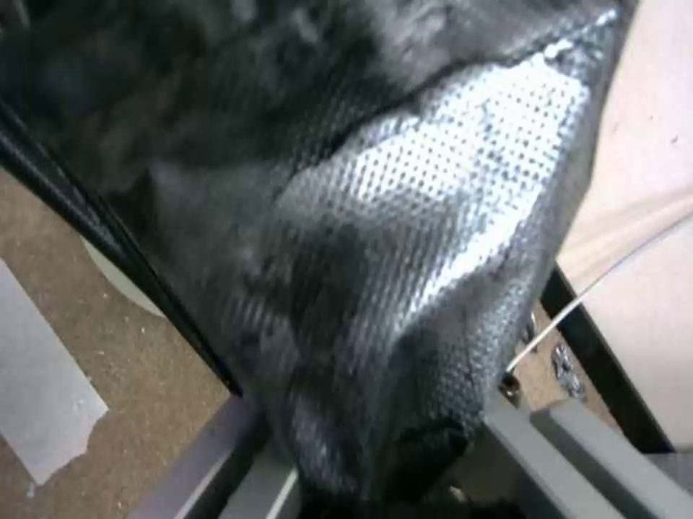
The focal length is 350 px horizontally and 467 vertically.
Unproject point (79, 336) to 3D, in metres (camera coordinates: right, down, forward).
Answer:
(-0.217, 0.047, 0.281)

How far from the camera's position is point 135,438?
28.4 cm

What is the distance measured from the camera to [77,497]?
25.9cm

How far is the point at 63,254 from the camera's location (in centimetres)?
29.0

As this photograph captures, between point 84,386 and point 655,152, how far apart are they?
665 mm

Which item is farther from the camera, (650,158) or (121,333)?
(650,158)

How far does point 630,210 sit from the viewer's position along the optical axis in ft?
1.653

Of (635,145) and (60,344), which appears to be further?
(635,145)

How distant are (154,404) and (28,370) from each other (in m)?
0.089

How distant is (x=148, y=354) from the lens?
0.304 meters

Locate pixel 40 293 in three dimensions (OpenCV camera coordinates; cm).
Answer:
(-24.4, 2.0, 27.7)

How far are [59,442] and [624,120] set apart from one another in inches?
25.96

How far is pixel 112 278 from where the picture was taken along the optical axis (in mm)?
304

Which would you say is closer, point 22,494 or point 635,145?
point 22,494

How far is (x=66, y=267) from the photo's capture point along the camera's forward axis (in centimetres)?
28.8

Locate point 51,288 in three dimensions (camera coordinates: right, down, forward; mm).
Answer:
(-239, 17, 280)

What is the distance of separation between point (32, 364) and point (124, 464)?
0.294ft

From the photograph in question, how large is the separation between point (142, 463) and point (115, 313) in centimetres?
9.7

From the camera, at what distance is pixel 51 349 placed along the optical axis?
0.272 metres

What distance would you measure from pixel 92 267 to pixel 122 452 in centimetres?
11.9

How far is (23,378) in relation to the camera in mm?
262
